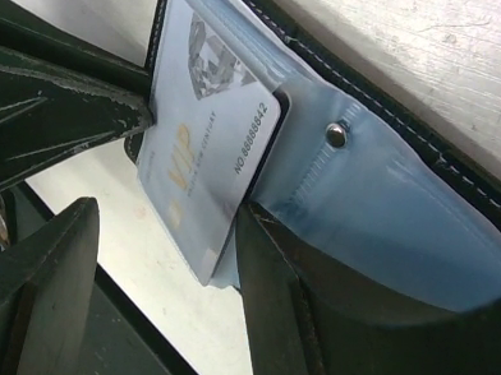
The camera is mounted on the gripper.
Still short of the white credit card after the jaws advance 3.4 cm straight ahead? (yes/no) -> No.
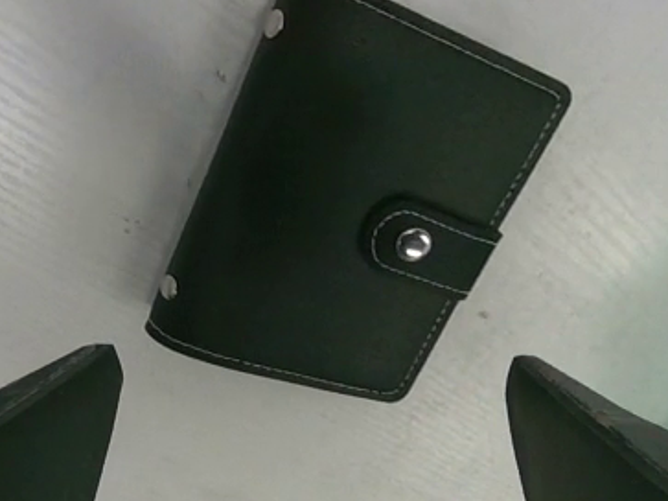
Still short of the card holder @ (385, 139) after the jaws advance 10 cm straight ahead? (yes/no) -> No.
